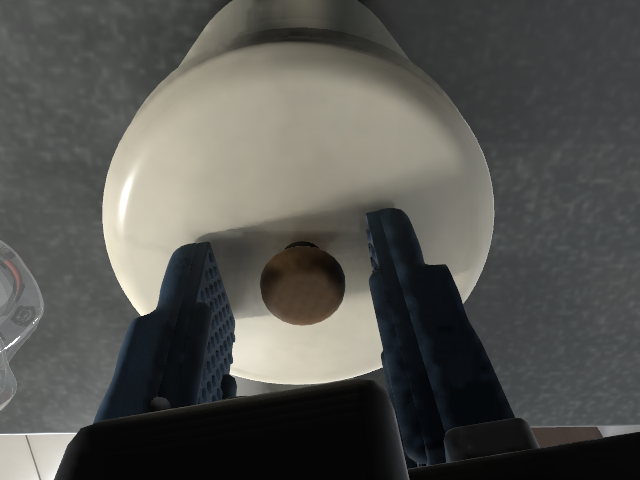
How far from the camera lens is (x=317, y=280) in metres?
0.139

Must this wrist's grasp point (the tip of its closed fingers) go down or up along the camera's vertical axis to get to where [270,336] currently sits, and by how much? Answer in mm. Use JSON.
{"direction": "down", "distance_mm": 20}

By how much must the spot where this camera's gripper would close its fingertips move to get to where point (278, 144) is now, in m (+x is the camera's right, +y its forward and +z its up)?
(-0.004, -0.016, 0.031)

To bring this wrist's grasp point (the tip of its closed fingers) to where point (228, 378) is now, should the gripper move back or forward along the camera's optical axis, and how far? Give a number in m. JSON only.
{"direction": "back", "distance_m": 0.019}

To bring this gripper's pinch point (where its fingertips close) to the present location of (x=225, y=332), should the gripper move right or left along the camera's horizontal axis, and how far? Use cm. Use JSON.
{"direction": "left", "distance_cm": 1.8}

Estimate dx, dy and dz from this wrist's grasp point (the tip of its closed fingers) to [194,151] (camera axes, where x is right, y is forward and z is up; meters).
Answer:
(-0.025, -0.015, 0.030)

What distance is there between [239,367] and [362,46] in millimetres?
101

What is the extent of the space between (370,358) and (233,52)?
99mm

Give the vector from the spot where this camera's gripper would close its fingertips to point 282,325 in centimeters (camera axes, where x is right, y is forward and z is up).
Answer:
(-0.5, 1.1, -1.7)

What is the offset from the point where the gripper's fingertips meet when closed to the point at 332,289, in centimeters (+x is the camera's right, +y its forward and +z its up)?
(0.9, -1.7, -0.4)

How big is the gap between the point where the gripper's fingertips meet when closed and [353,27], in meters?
0.078

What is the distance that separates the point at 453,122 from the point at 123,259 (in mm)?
95

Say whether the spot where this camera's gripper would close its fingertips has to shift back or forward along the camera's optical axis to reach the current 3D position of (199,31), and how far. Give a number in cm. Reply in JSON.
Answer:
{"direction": "forward", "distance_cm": 10.8}

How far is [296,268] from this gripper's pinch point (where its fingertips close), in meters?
0.020

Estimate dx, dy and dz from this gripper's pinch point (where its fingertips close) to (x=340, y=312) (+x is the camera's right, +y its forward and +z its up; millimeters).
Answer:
(12, 9, -13)

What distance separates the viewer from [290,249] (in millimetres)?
141

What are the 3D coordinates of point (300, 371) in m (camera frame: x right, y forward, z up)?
(-0.006, 0.182, -0.041)

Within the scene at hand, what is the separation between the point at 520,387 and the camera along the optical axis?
38.9 centimetres

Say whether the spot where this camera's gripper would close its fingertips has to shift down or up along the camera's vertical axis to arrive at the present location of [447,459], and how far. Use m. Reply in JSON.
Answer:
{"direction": "down", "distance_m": 0.024}

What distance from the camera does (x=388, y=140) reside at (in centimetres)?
14.4
